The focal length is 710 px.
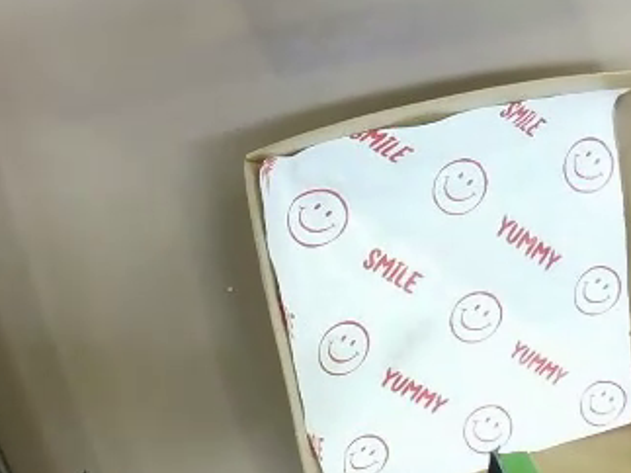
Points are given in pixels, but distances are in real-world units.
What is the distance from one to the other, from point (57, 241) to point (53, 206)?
0.035 ft

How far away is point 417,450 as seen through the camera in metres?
0.236

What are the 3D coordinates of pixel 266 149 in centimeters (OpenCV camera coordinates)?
(-1.3, -2.4, 19.2)

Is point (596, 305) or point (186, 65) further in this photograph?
point (596, 305)

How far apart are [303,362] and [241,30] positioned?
103mm

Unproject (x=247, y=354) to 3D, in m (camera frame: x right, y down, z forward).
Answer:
(-0.021, 0.037, 0.219)

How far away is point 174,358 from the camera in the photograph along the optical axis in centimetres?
21.5

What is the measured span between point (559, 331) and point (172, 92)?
149 millimetres

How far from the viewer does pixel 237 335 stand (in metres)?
0.217

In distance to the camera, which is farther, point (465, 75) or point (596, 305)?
point (596, 305)

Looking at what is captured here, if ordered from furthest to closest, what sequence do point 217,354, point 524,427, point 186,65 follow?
point 524,427 → point 217,354 → point 186,65

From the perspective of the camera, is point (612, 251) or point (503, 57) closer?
point (503, 57)

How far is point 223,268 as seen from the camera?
0.210 m

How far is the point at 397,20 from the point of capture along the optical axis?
198mm

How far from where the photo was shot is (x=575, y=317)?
23.2 centimetres

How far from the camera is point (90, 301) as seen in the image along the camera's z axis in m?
0.207

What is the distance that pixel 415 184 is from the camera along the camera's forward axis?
211 mm

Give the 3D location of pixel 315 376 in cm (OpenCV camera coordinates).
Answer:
(0.0, 4.4, 22.2)

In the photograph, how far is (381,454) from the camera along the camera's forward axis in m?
0.233

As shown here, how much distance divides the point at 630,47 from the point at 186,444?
19.5cm

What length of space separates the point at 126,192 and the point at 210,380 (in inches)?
2.55

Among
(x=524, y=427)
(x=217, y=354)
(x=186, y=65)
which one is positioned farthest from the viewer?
(x=524, y=427)

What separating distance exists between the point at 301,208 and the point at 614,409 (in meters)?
0.142
